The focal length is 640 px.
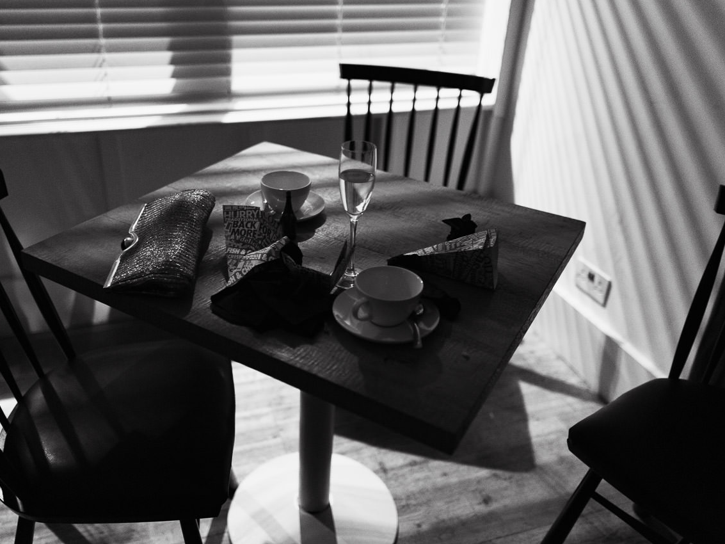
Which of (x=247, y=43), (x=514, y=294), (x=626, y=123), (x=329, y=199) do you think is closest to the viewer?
(x=514, y=294)

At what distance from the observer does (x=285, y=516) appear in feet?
5.23

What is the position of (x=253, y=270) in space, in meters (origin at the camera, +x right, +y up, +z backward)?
(-0.19, 0.00, -1.07)

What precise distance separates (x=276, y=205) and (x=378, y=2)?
4.27 feet

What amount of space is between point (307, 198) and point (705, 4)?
1096 millimetres

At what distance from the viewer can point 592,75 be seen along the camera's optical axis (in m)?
2.00

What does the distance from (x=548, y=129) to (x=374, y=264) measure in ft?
4.24

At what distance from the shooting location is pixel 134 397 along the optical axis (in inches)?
50.2

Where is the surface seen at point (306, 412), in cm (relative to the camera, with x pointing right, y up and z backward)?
(-13, -32, -144)

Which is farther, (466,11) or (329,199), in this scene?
(466,11)

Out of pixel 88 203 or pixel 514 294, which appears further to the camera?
pixel 88 203

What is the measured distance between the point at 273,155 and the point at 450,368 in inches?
37.4

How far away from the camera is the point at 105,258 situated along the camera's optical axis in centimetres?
118

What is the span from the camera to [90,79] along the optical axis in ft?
6.85

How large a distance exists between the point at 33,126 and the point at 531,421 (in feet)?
6.06

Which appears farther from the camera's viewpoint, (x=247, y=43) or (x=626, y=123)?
(x=247, y=43)

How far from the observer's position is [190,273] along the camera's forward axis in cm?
109

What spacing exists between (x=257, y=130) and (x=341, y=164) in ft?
3.79

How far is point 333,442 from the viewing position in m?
1.80

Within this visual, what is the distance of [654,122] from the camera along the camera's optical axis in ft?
5.85

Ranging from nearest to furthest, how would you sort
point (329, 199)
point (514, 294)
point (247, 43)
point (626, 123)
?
point (514, 294)
point (329, 199)
point (626, 123)
point (247, 43)

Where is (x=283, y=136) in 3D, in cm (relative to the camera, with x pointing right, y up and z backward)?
(-29, 49, -228)

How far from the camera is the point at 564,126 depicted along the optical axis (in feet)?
7.07
